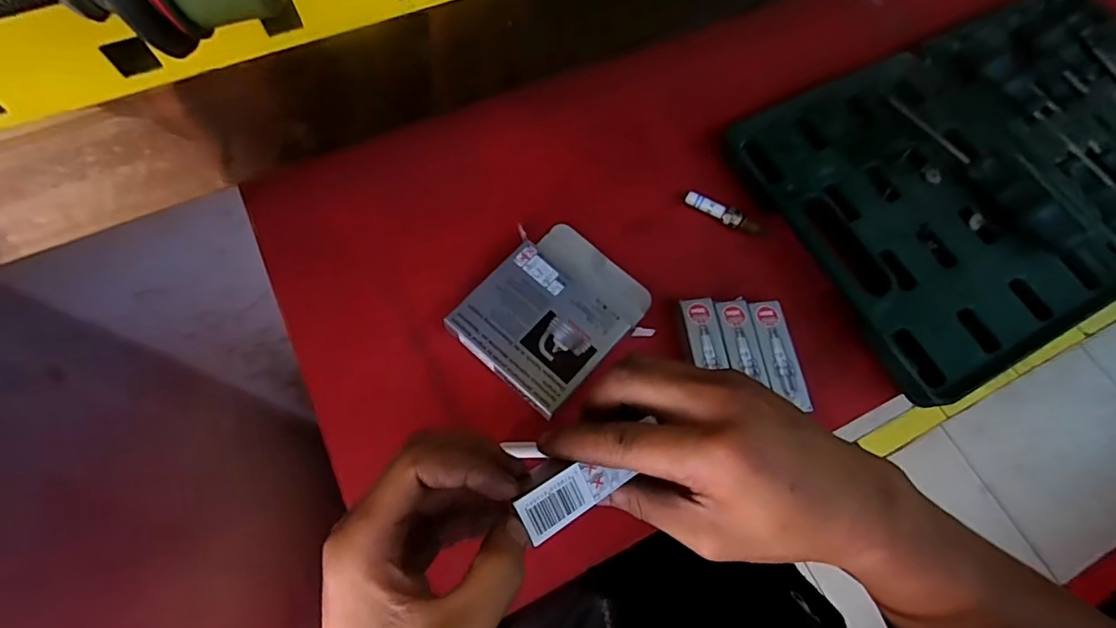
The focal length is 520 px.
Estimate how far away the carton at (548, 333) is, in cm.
38.6
